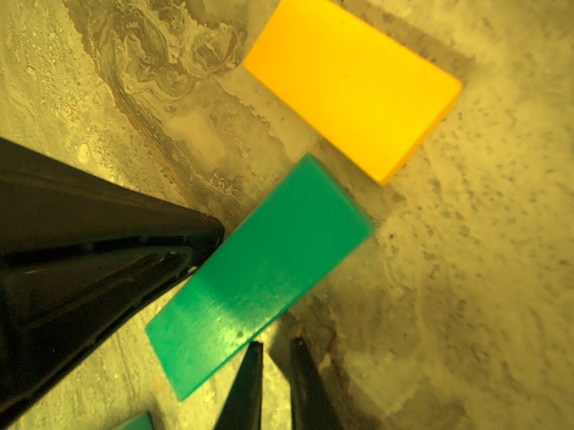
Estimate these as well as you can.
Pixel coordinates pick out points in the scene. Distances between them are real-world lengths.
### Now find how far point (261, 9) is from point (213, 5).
2.5 cm or so.

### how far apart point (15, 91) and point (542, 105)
Straight line: 27.9 cm.

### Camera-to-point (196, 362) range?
About 9.1 cm from the camera.

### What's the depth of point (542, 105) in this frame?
Point (542, 105) sits about 7.2 cm away.

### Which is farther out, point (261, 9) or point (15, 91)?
Point (15, 91), by depth.

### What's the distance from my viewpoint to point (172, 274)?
8.9 cm, roughly.

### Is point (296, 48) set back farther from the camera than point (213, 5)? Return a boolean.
false

